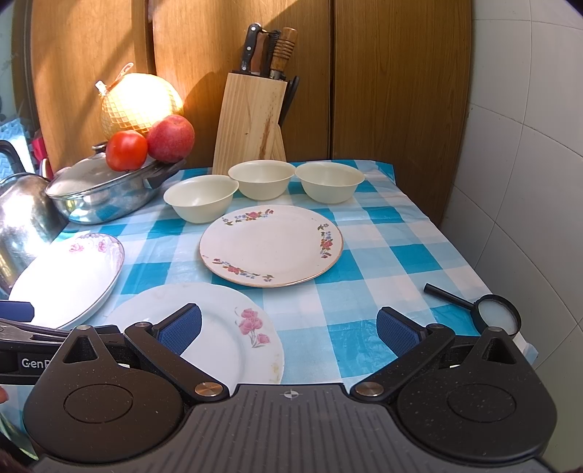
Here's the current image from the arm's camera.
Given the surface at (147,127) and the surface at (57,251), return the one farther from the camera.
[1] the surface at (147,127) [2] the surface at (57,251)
[1] the surface at (147,127)
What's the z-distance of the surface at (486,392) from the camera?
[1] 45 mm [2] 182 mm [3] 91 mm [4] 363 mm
[1] 45 mm
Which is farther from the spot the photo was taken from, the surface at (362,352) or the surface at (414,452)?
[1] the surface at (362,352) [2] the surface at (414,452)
[1] the surface at (362,352)
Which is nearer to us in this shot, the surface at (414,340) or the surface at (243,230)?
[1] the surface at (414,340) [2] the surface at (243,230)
[1] the surface at (414,340)
